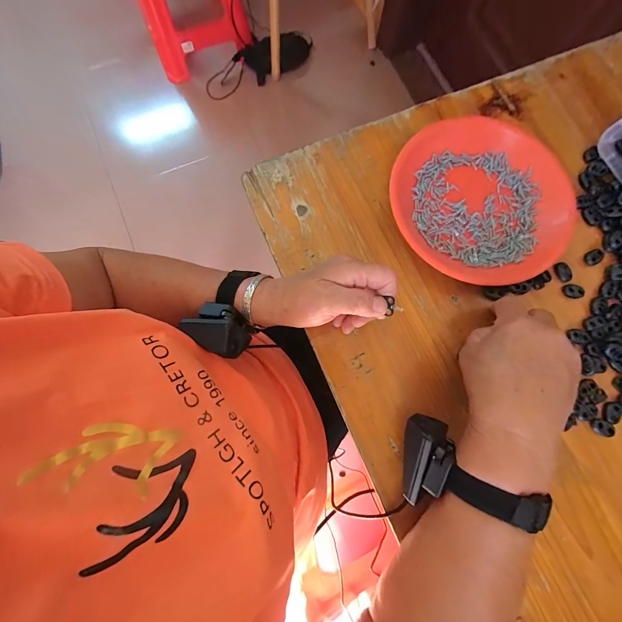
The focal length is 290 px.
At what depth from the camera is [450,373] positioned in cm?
30.5

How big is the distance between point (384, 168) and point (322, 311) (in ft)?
0.725

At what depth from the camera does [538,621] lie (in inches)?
10.51

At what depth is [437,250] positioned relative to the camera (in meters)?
0.325

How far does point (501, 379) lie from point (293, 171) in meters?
0.302

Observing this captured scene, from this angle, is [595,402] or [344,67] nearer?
[595,402]

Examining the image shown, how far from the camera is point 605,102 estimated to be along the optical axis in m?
0.381

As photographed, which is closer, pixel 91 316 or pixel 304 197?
pixel 91 316

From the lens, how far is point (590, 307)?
319 mm

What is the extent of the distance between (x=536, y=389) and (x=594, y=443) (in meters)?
0.153

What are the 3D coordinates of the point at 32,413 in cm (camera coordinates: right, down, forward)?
(-14.9, 5.5, 15.8)

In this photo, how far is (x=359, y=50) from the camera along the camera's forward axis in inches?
52.88

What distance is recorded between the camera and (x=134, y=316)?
0.233 m

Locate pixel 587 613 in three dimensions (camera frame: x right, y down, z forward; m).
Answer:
(0.252, 0.276, 0.269)

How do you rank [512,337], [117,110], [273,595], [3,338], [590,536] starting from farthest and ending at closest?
1. [117,110]
2. [590,536]
3. [512,337]
4. [273,595]
5. [3,338]

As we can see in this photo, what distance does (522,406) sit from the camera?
0.706 feet

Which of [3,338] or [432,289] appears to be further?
[432,289]

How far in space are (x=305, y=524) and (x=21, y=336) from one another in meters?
0.326

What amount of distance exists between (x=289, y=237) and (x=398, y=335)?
0.528ft

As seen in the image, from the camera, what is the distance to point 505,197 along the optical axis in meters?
0.342

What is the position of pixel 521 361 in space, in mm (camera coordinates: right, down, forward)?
(162, 39, 226)

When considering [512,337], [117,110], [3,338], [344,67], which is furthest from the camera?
[117,110]

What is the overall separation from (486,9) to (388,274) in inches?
57.61
